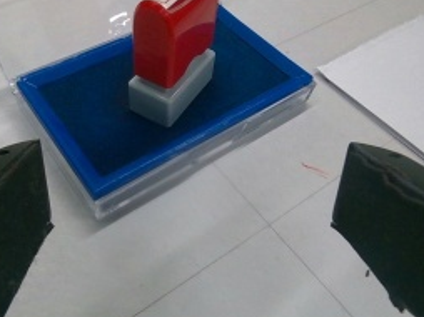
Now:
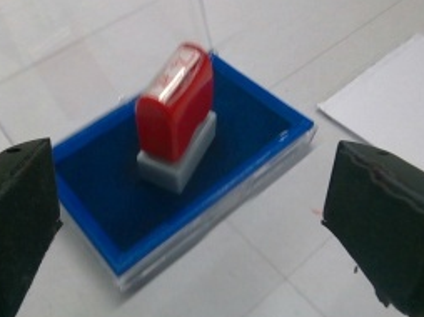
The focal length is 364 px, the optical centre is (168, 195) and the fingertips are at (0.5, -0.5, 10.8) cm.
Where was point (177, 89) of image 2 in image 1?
out of view
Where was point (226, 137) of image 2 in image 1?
[222, 81]
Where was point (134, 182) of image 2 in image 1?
[122, 112]
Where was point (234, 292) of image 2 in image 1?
[215, 233]
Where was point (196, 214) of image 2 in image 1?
[183, 149]
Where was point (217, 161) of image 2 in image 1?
[211, 101]
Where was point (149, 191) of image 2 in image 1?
[137, 121]
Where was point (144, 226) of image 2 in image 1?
[128, 153]
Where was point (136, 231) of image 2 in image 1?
[118, 157]
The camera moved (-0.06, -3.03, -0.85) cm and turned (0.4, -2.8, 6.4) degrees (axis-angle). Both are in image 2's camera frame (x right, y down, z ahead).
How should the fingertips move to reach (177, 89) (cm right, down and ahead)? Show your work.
Match in image 1: out of view, so can't triangulate
Estimated depth ≈ 15.7 cm
Right of the camera = (x − centre x) × depth / focal length = (177 − 168) × 15.7 / 364 = 0.4 cm
Down from the camera = (y − centre y) × depth / focal length = (89 − 195) × 15.7 / 364 = -4.6 cm
From the fingertips = (right, down, depth) − fingertips = (0.4, -4.6, 15.7) − (0.5, -0.5, 10.8) = (-0.1, -4.1, 4.9) cm
Between the fingers? no
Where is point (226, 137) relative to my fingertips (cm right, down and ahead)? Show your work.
Match in image 1: (222, 81)
Lens distortion: small
Corrected for the turn = (222, 81) rotated by (-0.4, 2.8, -6.4) degrees = (227, 77)
Disparity in y = 77 − 137 = -60 px
Pixels from centre = 77 − 195 = -118 px
Depth = (focal length × move down − pixels from centre × move ahead) / disparity = (364 × (-3.03) − (-118) × (-0.85)) / (-60) = (-1102.92 − 100.3) / (-60) = -1203.22 / (-60) = 20.1 cm
Right of the camera = (x − centre x) × depth / focal length = (226 − 168) × 20.1 / 364 = 3.2 cm
Down from the camera = (y − centre y) × depth / focal length = (137 − 195) × 20.1 / 364 = -3.2 cm
From the fingertips = (right, down, depth) − fingertips = (3.2, -3.2, 20.1) − (0.5, -0.5, 10.8) = (2.7, -2.7, 9.3) cm
Between the fingers? no
